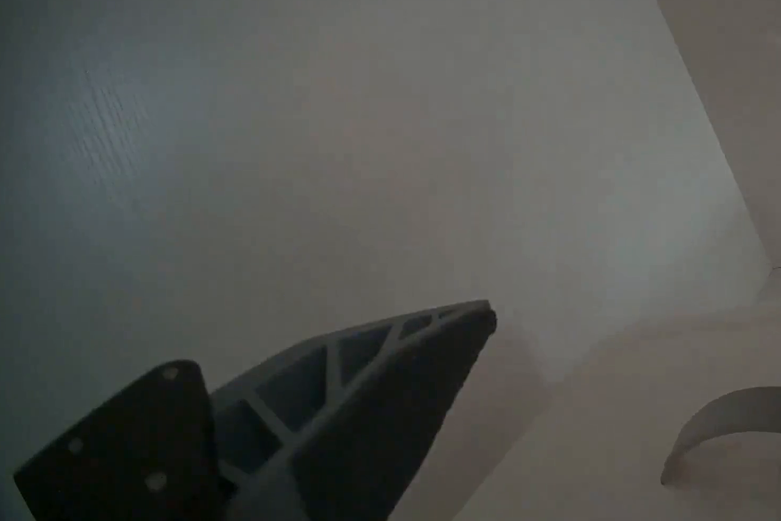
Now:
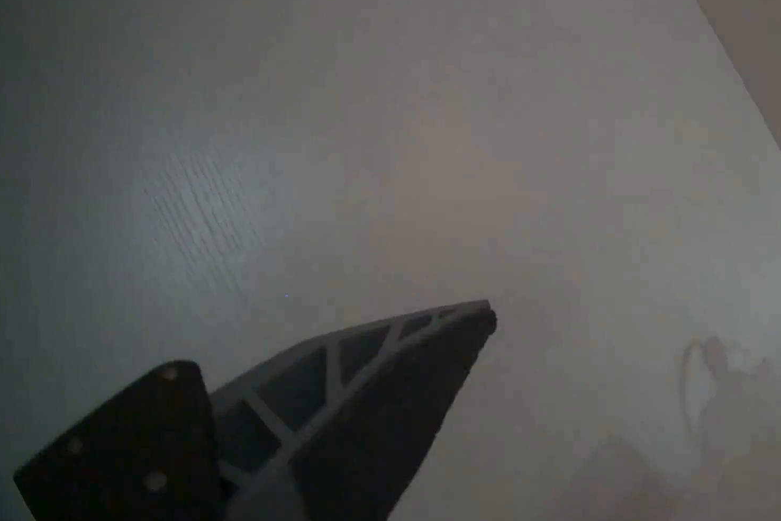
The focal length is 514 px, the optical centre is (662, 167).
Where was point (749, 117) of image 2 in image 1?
[663, 41]
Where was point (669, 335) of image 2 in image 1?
[562, 242]
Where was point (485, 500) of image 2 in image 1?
hidden
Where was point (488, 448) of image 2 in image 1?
hidden
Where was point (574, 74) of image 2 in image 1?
out of view
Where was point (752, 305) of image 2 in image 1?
[648, 221]
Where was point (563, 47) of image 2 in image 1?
out of view
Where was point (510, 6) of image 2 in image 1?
out of view
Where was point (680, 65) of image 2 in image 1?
out of view
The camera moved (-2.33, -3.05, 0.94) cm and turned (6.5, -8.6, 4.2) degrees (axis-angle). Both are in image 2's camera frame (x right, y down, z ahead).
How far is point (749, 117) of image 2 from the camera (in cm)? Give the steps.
Match in image 1: (663, 41)
Lens distortion: small
Corrected for the turn = (663, 41) rotated by (-6.5, 8.6, -4.2) degrees = (733, 98)
Disparity in y = 98 - 117 = -19 px
Pixels from centre = 98 - 167 = -69 px
Depth = (focal length * move down - pixels from centre * move ahead) / disparity = (514 * (-3.05) - (-69) * 0.94) / (-19) = (-1567.7 - (-64.86)) / (-19) = -1502.84 / (-19) = 79.1 cm
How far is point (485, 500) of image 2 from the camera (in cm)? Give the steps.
Match in image 1: hidden, so can't triangulate
Depth by eye: about 36.7 cm
